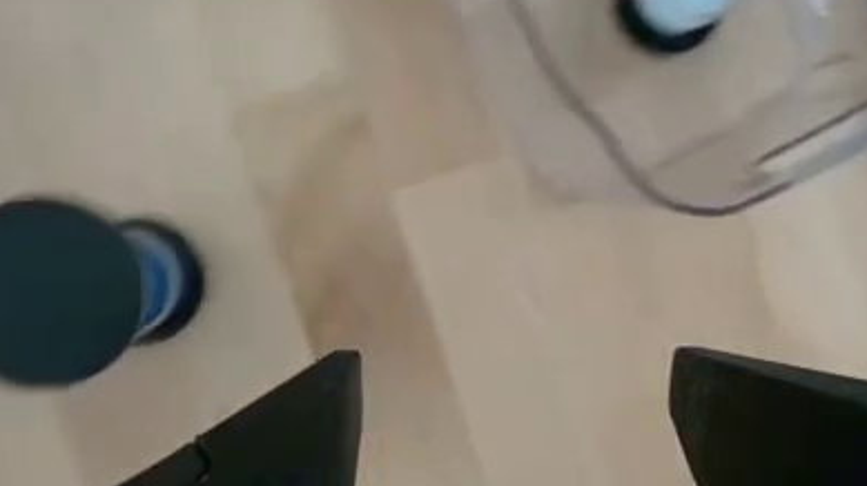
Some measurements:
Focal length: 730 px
(1) How far left/right must the TCP travel to sit in line with the black-capped timer (inches)? Leave out the unit. Count right as positive.
Solution: -4.2
(2) Along the gripper's pointing direction, how far is the fingertip plane from the black-capped timer (inches)? Leave out the unit.
Solution: 2.4
